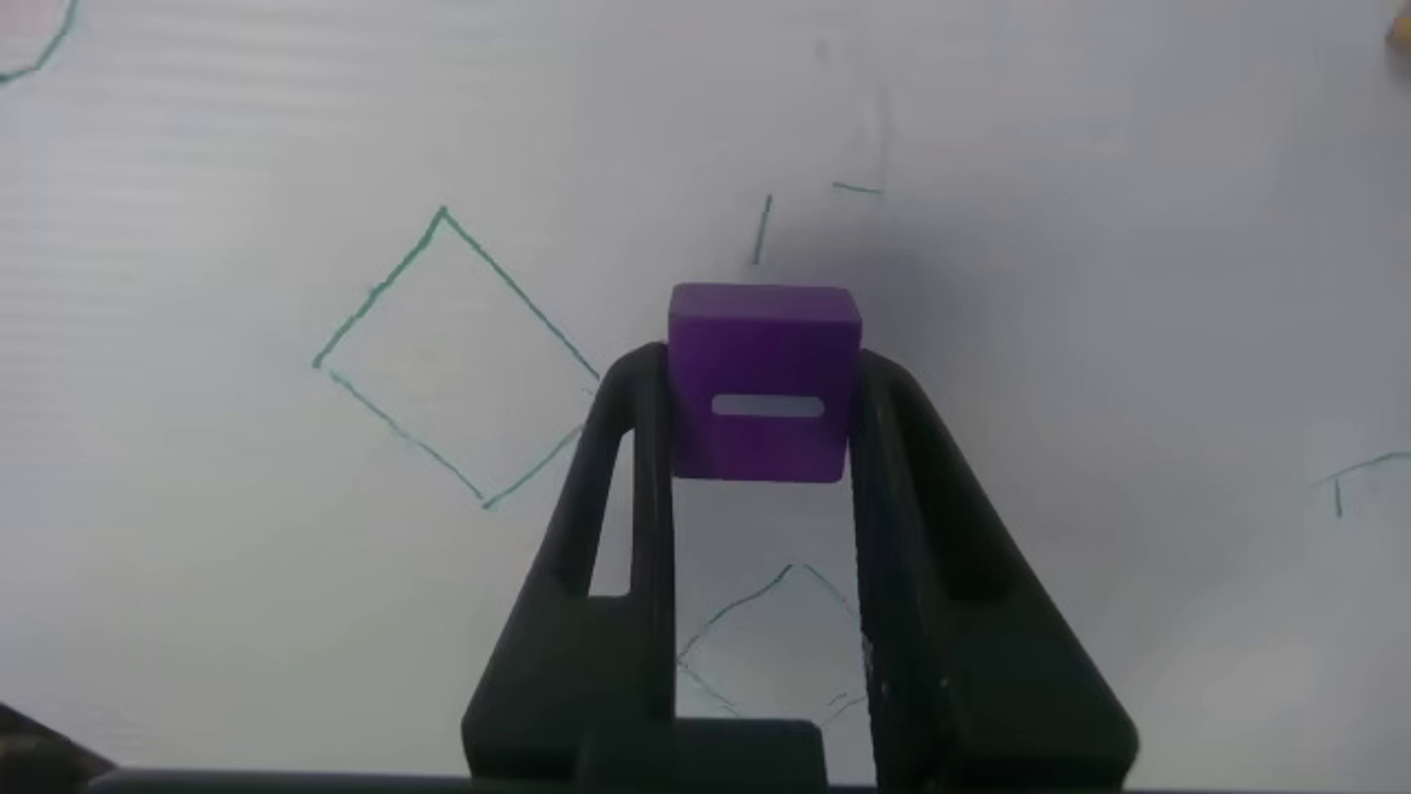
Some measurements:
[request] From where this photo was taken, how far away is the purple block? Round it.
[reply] 11 centimeters from the camera.
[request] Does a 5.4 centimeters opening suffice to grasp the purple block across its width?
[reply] yes
